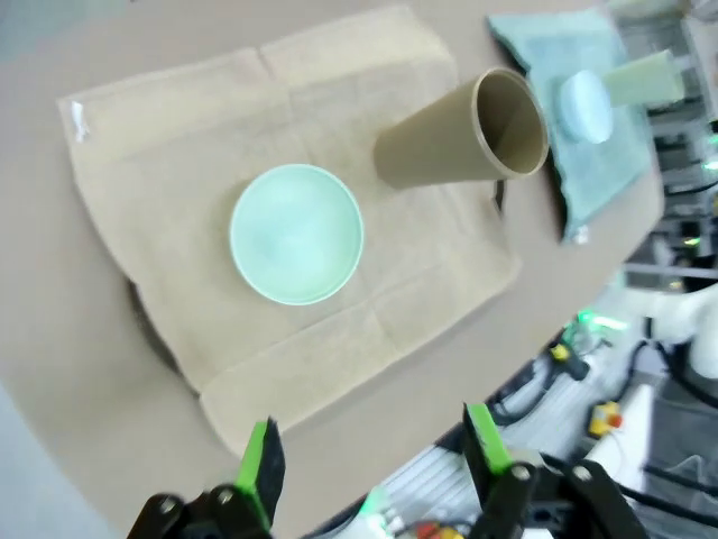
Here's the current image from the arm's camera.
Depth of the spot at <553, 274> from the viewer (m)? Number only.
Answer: 0.648
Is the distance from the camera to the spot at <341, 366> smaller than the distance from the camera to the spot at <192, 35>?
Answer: No
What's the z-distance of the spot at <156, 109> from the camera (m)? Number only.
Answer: 0.311
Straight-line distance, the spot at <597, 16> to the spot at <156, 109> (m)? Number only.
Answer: 0.801
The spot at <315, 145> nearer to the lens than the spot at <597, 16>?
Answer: Yes
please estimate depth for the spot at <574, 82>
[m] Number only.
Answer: 0.514
